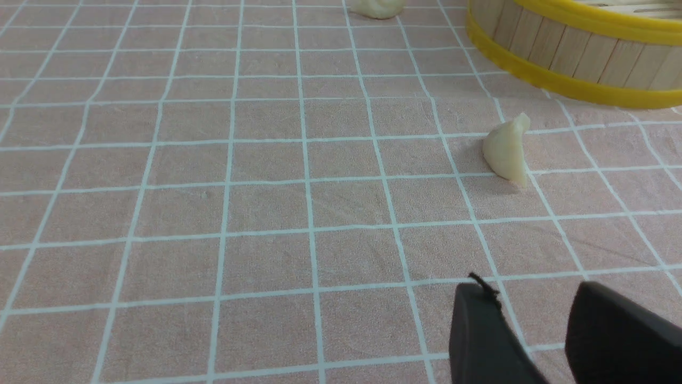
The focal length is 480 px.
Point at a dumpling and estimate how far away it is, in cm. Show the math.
Location: (506, 152)
Edges: (482, 148), (523, 150)
Size in pixels = √((523 - 482)² + (150 - 148)²) = 41 px
Physical size ≈ 2.6 cm
Distance from the camera = focal length · physical size / size in pixels = 480 · 2.6 / 41 = 30.4 cm
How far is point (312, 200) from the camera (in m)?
0.288
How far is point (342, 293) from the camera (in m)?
0.245
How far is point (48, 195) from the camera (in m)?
0.281
